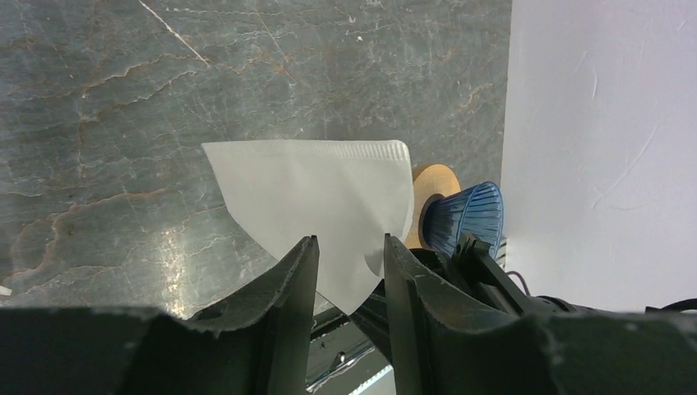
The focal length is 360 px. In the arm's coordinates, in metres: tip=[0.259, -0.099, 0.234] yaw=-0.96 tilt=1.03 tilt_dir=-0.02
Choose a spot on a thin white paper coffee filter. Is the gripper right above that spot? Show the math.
Thin white paper coffee filter: pixel (327, 189)
Spot straight below the gripper: (166, 197)
Error right in the picture ≈ 0.025 m
Error up in the picture ≈ 0.019 m
Picture right, in the arm's axes = (cos(yaw), sin(yaw)) = (cos(-0.96), sin(-0.96)) = (0.574, -0.819)
Picture up, in the arm's axes = (-sin(yaw), cos(yaw)) = (0.819, 0.574)
Move = error right × picture right + error up × picture up = 0.025 × (0.574, -0.819) + 0.019 × (0.819, 0.574) = (0.030, -0.010) m
New position = tip + move = (0.259, -0.099) + (0.030, -0.010) = (0.289, -0.109) m
Distance to move = √(0.030² + (-0.010)²) = 0.032 m
Lined up (within 0.02 m)? 0.032 ≥ 0.02, so no
